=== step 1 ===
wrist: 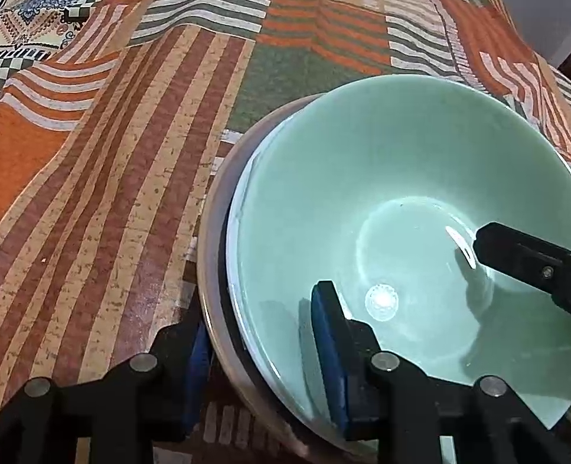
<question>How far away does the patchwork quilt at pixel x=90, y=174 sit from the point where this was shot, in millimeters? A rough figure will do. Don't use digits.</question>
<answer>One hundred eighty-five millimetres.</answer>
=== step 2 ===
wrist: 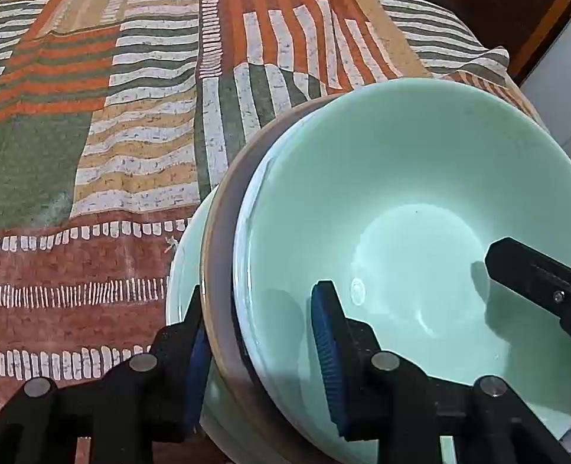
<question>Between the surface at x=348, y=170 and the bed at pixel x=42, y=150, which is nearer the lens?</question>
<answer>The surface at x=348, y=170.</answer>
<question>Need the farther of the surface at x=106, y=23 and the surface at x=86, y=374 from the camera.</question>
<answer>The surface at x=106, y=23.</answer>
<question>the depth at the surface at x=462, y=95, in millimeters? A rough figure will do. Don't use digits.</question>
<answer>One hundred thirty-three millimetres.</answer>
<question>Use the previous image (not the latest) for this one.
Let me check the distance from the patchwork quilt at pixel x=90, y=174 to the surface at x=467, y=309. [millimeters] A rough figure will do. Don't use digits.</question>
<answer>Two hundred nine millimetres.</answer>
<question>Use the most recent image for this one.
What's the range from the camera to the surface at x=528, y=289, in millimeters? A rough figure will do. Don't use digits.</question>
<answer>One hundred twenty millimetres.</answer>
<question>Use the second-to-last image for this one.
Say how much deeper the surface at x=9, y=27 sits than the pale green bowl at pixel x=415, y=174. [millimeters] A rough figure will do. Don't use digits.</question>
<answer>One hundred fifty-three millimetres.</answer>
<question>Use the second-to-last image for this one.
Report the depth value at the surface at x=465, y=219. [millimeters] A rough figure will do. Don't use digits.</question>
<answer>One hundred sixty-two millimetres.</answer>
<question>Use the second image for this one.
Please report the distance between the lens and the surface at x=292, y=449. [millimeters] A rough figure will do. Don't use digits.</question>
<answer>Eighty-nine millimetres.</answer>
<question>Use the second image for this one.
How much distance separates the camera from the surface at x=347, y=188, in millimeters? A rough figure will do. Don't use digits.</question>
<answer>One hundred forty-three millimetres.</answer>
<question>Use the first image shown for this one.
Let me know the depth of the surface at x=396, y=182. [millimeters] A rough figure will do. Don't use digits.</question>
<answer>One hundred fifty-eight millimetres.</answer>
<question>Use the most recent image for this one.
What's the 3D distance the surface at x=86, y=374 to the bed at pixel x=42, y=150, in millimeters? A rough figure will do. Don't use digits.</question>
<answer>One hundred fifty-eight millimetres.</answer>
